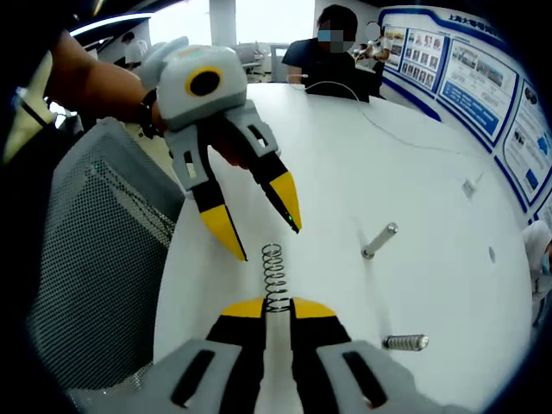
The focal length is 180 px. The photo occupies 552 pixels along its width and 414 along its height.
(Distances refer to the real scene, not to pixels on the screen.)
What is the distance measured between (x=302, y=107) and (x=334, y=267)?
15.89 inches

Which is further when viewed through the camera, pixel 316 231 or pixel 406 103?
pixel 406 103

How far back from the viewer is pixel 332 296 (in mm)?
161

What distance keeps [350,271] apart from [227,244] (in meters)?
0.129

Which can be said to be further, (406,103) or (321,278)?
(406,103)

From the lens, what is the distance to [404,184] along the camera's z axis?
0.846ft

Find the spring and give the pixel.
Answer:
(275, 274)

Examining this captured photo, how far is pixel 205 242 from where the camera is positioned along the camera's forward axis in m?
0.192

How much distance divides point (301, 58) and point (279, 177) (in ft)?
2.906

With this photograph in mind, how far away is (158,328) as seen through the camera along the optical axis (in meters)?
0.130

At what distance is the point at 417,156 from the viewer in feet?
1.040

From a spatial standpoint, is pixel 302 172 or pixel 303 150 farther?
pixel 303 150

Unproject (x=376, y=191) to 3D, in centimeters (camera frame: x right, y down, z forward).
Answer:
(14.6, -3.2, 24.3)

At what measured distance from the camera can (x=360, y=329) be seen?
140 mm

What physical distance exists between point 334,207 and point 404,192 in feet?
0.462

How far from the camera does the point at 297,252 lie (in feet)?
0.621

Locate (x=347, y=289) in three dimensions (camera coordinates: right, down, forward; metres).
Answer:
(0.070, 0.078, 0.165)

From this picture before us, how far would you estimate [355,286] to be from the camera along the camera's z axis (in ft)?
0.546
